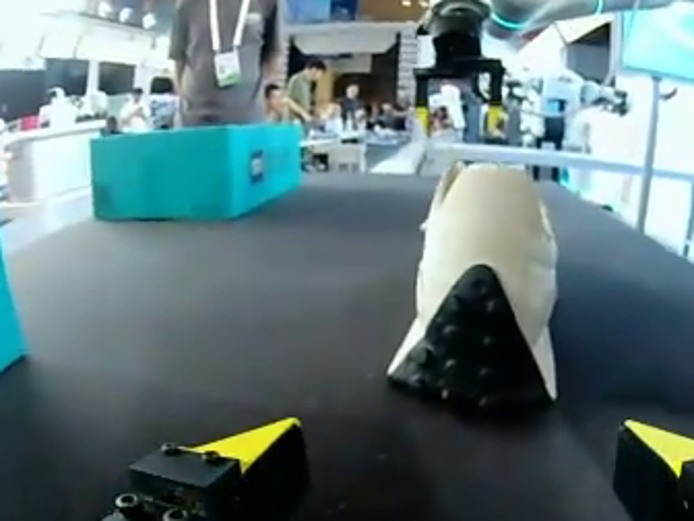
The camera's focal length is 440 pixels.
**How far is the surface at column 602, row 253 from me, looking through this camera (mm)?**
Depth: 480mm.

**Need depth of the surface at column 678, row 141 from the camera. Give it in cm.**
About 291.6cm.

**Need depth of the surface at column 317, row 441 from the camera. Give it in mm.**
It's roughly 198mm from the lens.

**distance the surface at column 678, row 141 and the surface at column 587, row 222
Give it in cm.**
They're about 347.6cm apart.

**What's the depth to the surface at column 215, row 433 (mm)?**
Close to 202mm.

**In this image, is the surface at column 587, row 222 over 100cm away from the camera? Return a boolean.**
false

